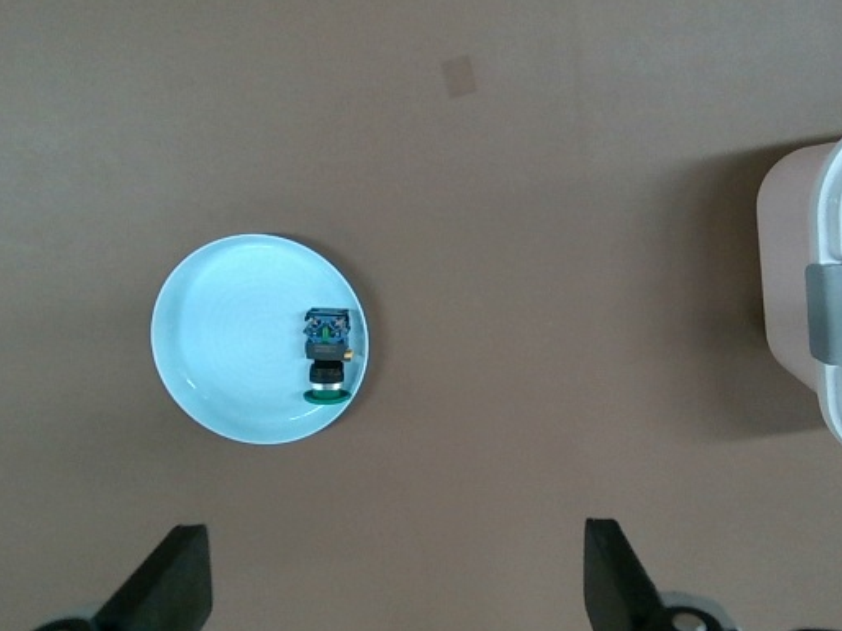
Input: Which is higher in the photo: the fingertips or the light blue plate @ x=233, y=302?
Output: the light blue plate @ x=233, y=302
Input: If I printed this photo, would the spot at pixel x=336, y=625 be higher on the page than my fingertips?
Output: no
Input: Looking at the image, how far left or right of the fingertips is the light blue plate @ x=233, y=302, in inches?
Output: left 6.7 inches
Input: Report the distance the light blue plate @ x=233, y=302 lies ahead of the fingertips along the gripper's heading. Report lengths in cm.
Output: 38.5 centimetres
